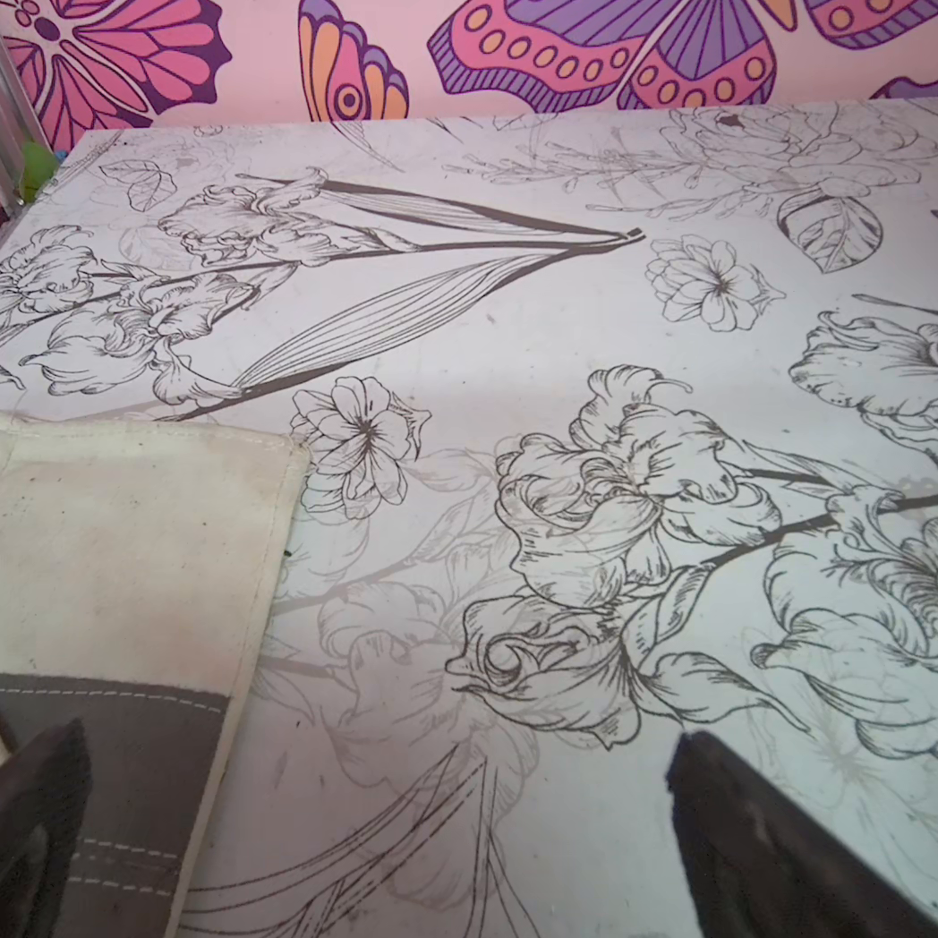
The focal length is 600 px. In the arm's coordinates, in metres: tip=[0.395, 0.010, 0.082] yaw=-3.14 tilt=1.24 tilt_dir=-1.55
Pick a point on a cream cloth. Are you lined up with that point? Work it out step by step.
Cream cloth: pixel (106, 548)
Spot straight below the gripper: (397, 860)
Error right in the image: about -0.093 m
Error up in the image: about 0.080 m
Image right, in the arm's axes = (cos(yaw), sin(yaw)) = (cos(-3.14), sin(-3.14)) = (-1.000, -0.002)
Image up, in the arm's axes = (-sin(yaw), cos(yaw)) = (0.002, -1.000)
Move = error right * image right + error up * image up = -0.093 * (-1.000, -0.002) + 0.080 * (0.002, -1.000) = (0.093, -0.080) m
New position = tip + move = (0.395, 0.010) + (0.093, -0.080) = (0.488, -0.070) m
Distance to move = sqrt(0.093^2 + (-0.080)^2) = 0.123 m
Lined up (within 0.02 m)? 0.123 >= 0.02, so no
